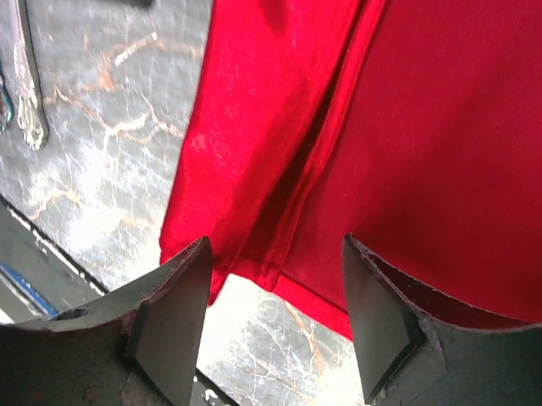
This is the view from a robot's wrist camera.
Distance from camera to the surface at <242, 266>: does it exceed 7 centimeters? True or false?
True.
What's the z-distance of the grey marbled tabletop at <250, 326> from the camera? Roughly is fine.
Maybe 20 centimeters.
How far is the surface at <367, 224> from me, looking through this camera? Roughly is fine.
15 centimeters from the camera.
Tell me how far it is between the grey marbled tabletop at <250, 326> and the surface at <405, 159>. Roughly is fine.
I'd say 12 centimeters.
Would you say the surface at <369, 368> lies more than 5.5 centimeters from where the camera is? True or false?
True.
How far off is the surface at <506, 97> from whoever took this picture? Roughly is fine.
Somewhere near 11 centimeters.
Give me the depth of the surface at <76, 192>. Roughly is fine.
Somewhere near 24 centimeters.
